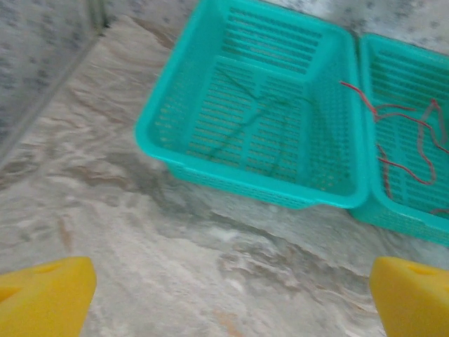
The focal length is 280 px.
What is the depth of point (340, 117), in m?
0.387
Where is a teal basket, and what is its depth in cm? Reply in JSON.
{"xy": [250, 115], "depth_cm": 46.5}
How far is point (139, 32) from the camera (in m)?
0.532
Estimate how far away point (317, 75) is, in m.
0.518
